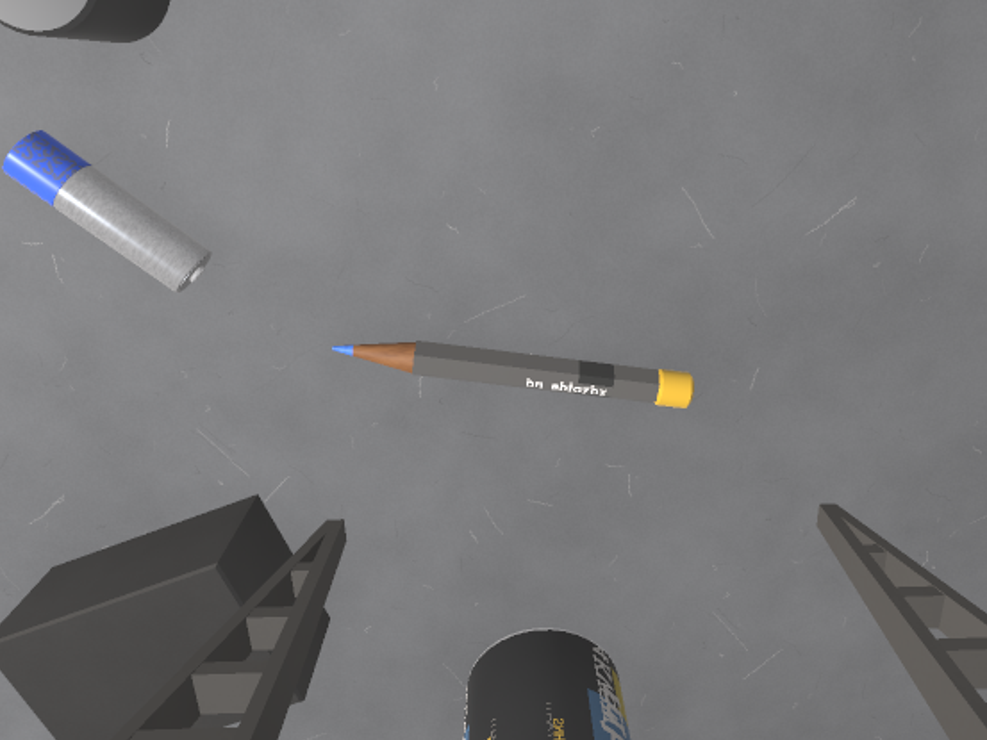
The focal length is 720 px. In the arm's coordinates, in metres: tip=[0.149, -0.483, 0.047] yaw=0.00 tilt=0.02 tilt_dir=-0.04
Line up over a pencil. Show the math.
Pencil: at (530, 371)
Spot straight below the gripper: (559, 391)
Offset right in the picture ≈ -0.008 m
Offset up in the picture ≈ 0.008 m
Picture right, in the arm's axes = (cos(yaw), sin(yaw)) = (cos(0.00), sin(0.00)) = (1.000, 0.000)
Picture up, in the arm's axes = (-sin(yaw), cos(yaw)) = (0.000, 1.000)
Move = offset right × picture right + offset up × picture up = -0.008 × (1.000, 0.000) + 0.008 × (0.000, 1.000) = (-0.008, 0.008) m
Goal = tip + move = (0.149, -0.483) + (-0.008, 0.008) = (0.141, -0.475) m
Length of the move = √((-0.008)² + 0.008²) = 0.011 m
Lined up before the move (within 0.02 m)? 0.011 < 0.02, so yes
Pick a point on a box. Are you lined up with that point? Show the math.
Box: at (138, 621)
Spot straight below the gripper: (559, 391)
Offset right in the picture ≈ -0.118 m
Offset up in the picture ≈ -0.052 m
Picture right, in the arm's axes = (cos(yaw), sin(yaw)) = (cos(0.00), sin(0.00)) = (1.000, 0.000)
Picture up, in the arm's axes = (-sin(yaw), cos(yaw)) = (0.000, 1.000)
Move = offset right × picture right + offset up × picture up = -0.118 × (1.000, 0.000) + (-0.052) × (0.000, 1.000) = (-0.118, -0.052) m
Goal = tip + move = (0.149, -0.483) + (-0.118, -0.052) = (0.031, -0.535) m
Length of the move = √((-0.118)² + (-0.052)²) = 0.129 m
Lined up (within 0.02 m)? 0.129 ≥ 0.02, so no
